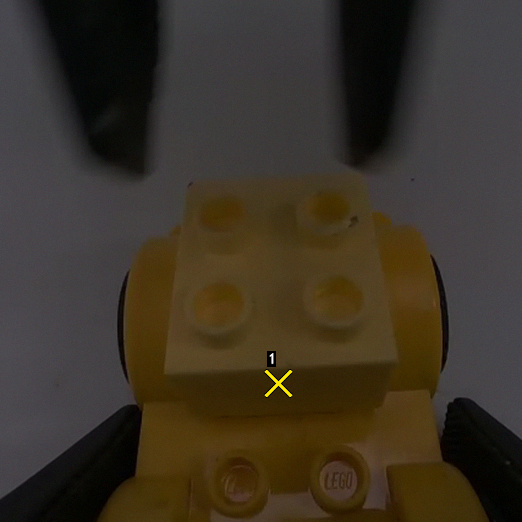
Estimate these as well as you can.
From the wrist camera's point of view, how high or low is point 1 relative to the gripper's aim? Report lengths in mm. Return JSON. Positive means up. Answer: {"up_mm": 26}
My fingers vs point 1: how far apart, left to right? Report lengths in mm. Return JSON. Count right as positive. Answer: {"right_mm": -3}
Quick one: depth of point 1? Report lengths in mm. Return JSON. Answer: {"estimate_mm": 68}
